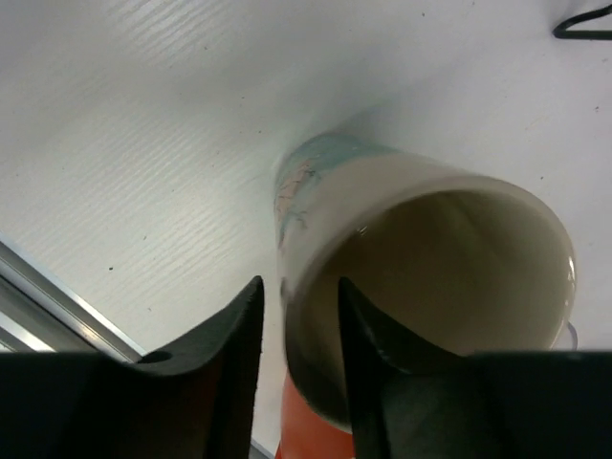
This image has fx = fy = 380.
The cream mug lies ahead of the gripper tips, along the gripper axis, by 1.2 cm.
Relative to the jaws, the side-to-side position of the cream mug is 6.5 cm right.
